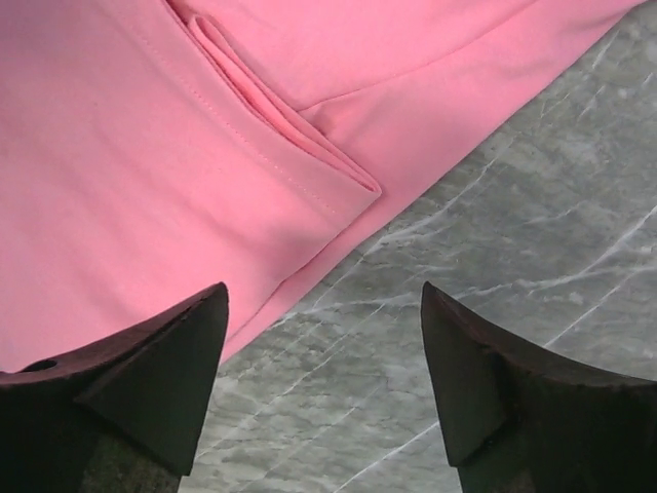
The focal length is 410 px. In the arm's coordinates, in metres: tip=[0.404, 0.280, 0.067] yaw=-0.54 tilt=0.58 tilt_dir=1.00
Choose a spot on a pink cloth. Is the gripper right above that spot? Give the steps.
Pink cloth: pixel (233, 143)
Spot straight below the gripper: (324, 259)
Gap right in the image ≈ -0.037 m
Gap up in the image ≈ 0.052 m
Image right, in the arm's axes = (cos(yaw), sin(yaw)) = (cos(-0.54), sin(-0.54)) = (0.858, -0.514)
Image up, in the arm's axes = (-sin(yaw), cos(yaw)) = (0.514, 0.858)
Move = gap right * image right + gap up * image up = -0.037 * (0.858, -0.514) + 0.052 * (0.514, 0.858) = (-0.005, 0.064) m
New position = tip + move = (0.404, 0.280) + (-0.005, 0.064) = (0.399, 0.344) m
Length of the move = sqrt((-0.005)^2 + 0.064^2) = 0.064 m
Lined up (within 0.02 m)? 0.064 >= 0.02, so no
